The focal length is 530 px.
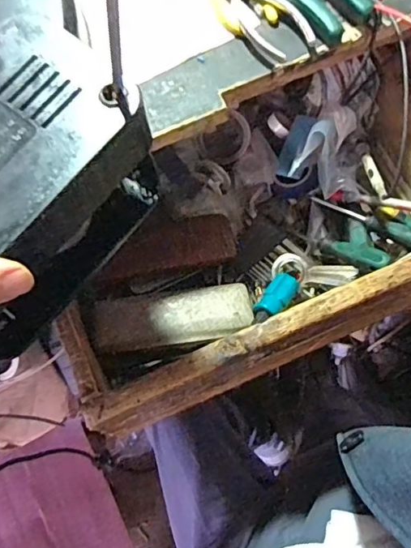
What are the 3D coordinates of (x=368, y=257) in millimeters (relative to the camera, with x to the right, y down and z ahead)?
(156, -16, 502)

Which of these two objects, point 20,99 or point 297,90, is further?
point 297,90

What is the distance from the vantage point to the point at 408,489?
0.29m

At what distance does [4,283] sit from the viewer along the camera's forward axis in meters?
0.25

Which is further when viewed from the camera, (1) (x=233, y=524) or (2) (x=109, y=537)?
(2) (x=109, y=537)

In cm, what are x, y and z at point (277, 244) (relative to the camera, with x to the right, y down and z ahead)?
(7.8, -3.1, 56.8)

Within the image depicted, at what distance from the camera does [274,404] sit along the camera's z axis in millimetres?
1078

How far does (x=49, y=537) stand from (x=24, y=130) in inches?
34.07

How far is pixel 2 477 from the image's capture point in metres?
0.97

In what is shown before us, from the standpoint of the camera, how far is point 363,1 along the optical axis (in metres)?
0.43

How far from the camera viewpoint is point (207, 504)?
23.02 inches

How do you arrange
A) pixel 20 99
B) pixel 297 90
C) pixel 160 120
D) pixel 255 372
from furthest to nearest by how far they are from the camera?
pixel 297 90
pixel 255 372
pixel 160 120
pixel 20 99

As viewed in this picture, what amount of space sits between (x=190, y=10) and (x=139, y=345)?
291 mm

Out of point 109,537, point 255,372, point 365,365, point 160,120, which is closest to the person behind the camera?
point 160,120

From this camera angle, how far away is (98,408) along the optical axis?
1.355 feet

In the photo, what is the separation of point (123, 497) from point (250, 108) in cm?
77.5

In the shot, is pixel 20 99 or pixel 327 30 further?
pixel 327 30

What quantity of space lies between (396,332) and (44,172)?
93.1 cm

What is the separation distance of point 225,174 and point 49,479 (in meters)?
0.71

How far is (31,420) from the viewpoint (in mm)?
936

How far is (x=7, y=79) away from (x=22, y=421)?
30.13 inches

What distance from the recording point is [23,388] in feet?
3.24

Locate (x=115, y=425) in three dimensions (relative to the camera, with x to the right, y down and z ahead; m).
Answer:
(-0.076, 0.129, 0.445)
